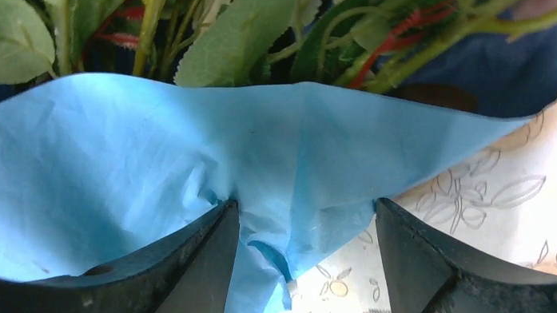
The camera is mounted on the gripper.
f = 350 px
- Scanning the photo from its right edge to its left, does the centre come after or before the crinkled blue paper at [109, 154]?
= before
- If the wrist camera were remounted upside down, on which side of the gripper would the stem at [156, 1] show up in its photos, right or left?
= right
